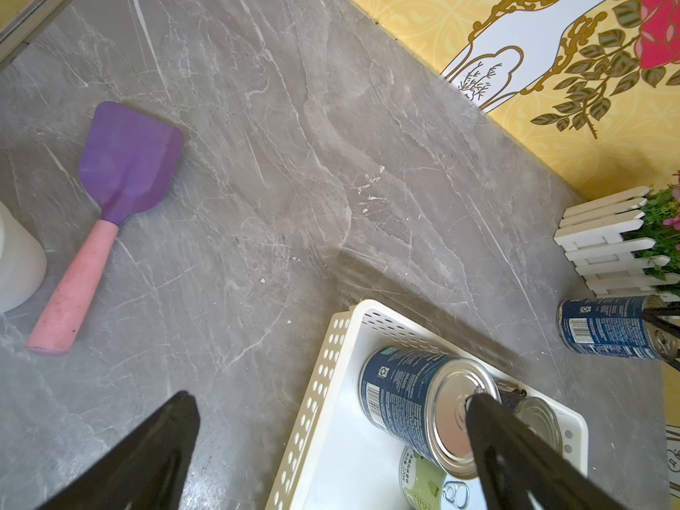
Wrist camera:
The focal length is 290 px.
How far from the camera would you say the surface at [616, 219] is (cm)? 47.8 centimetres
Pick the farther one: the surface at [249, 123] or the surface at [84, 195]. the surface at [249, 123]
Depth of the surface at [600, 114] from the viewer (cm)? 50.9 centimetres
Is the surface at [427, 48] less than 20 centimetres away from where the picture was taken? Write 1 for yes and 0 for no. 0
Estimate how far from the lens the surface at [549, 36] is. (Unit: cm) 43.1 centimetres
